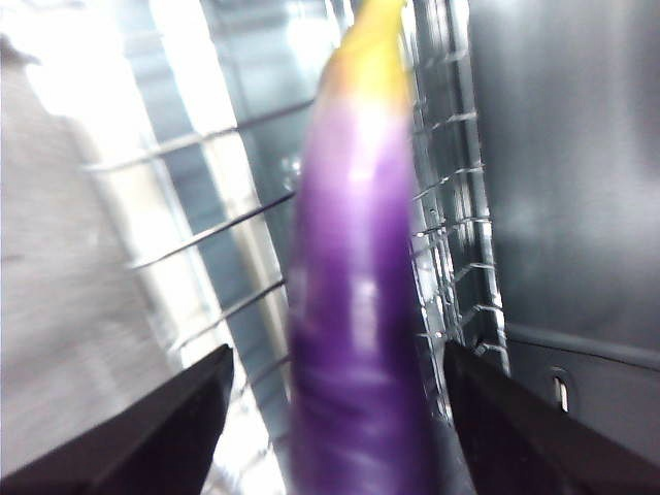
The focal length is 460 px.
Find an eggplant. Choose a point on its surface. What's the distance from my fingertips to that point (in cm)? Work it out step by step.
Where the fingertips would meet: at (341, 357), depth ≈ 12.3 cm
Eggplant: at (356, 309), depth ≈ 10.1 cm
Ahead = object depth - fingertip depth = 10.1 - 12.3 = -2.2 cm
Right of the fingertips ≈ 0.3 cm
Down from the fingertips ≈ -1.6 cm
Straight-line distance = sqrt(ahead^2 + right^2 + down^2) = sqrt((-2.2)^2 + 0.3^2 + (-1.6)^2) = 2.7 cm
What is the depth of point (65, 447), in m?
0.075
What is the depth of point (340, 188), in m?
0.099
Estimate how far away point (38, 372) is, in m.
0.159
